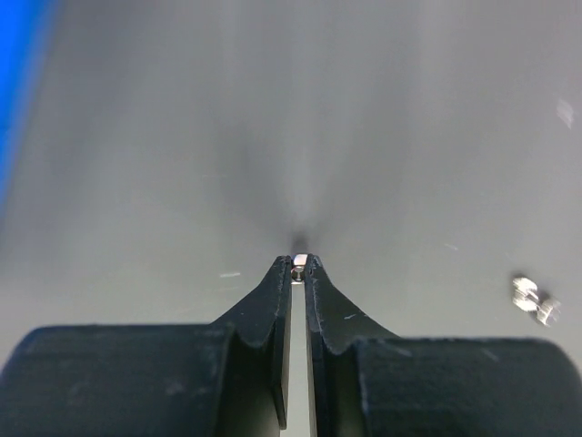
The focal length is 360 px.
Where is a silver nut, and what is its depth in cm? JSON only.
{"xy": [548, 311], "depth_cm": 16.8}
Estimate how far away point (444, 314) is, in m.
0.168
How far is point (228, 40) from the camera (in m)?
0.133
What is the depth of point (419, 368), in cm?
3.1
